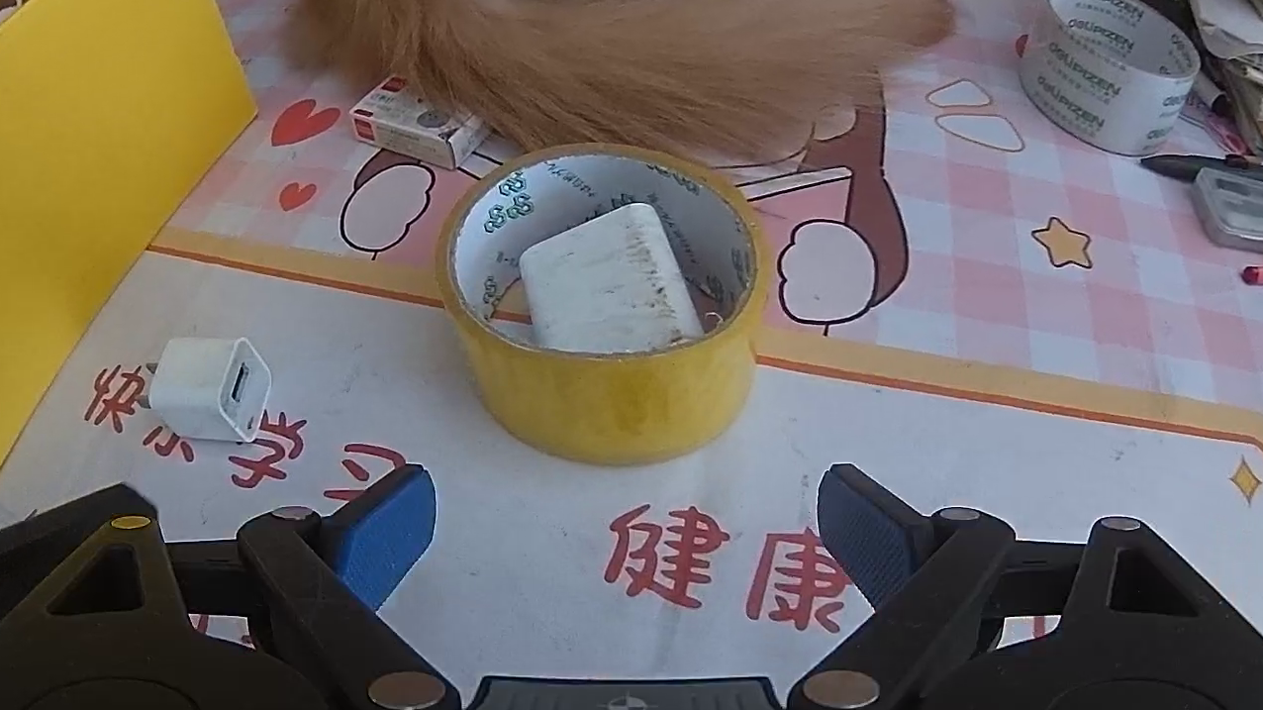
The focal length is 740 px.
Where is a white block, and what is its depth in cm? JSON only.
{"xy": [612, 294], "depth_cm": 19.5}
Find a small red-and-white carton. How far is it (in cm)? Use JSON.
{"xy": [419, 123], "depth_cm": 27.0}
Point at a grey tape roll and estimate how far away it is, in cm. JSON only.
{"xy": [1112, 68], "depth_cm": 24.1}
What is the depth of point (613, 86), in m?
0.258
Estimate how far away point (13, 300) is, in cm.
19.5
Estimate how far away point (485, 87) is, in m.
0.264
